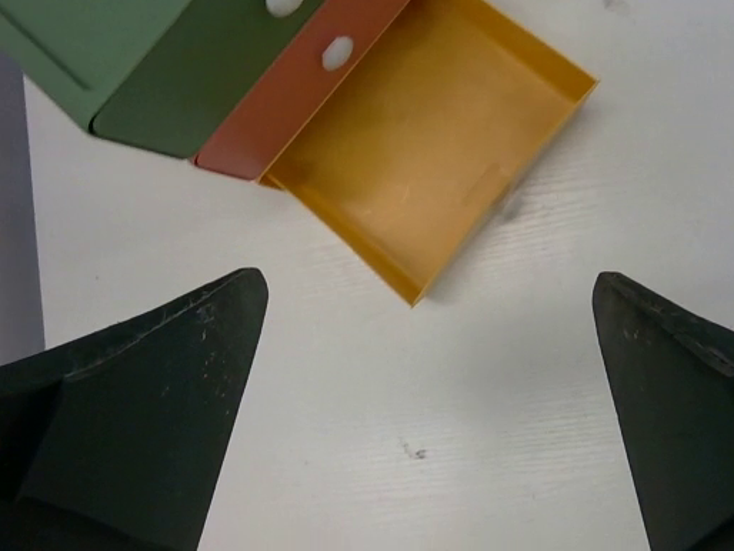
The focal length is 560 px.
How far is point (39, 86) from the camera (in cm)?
21.3
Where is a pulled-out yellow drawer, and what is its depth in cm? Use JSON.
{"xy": [427, 137], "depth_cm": 41.1}
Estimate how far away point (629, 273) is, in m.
0.388
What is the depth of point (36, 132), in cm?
45.7
